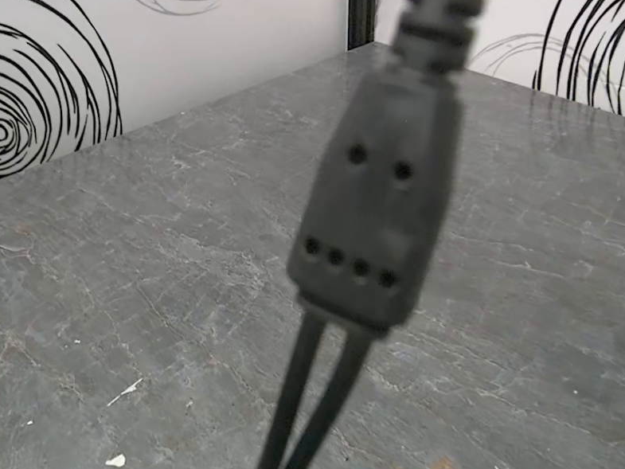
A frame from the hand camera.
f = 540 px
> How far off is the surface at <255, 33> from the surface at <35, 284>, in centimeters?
About 47.3 centimeters
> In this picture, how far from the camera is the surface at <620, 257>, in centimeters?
About 41.3 centimeters
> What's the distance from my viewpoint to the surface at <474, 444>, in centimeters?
About 29.3 centimeters
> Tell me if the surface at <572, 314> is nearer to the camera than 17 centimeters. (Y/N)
N
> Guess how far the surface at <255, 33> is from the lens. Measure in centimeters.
About 73.4 centimeters
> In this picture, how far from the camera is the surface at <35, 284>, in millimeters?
About 390 millimeters
